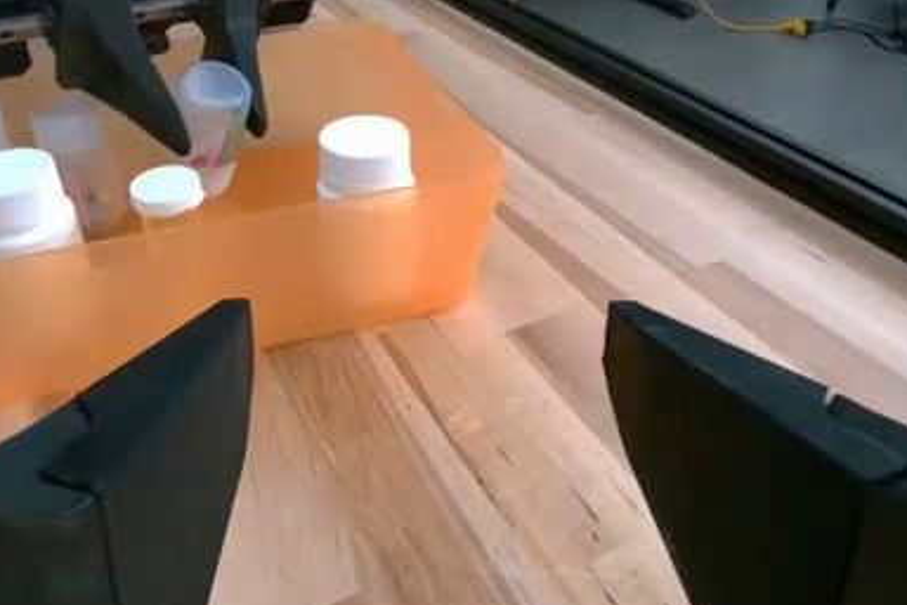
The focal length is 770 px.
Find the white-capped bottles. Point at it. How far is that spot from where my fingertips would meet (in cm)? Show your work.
Where the fingertips would meet: at (441, 329), depth ≈ 10.9 cm
White-capped bottles: at (360, 154), depth ≈ 28.0 cm
Ahead = object depth - fingertip depth = 28.0 - 10.9 = 17.1 cm
Right of the fingertips ≈ -1.3 cm
Down from the fingertips ≈ -3.5 cm
Total distance = sqrt(ahead^2 + right^2 + down^2) = sqrt(17.1^2 + (-1.3)^2 + (-3.5)^2) = 17.5 cm
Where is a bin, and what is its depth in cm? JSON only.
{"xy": [379, 272], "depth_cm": 28.3}
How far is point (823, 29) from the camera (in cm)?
291.9
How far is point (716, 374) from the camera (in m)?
0.079
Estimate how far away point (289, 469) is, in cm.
25.5
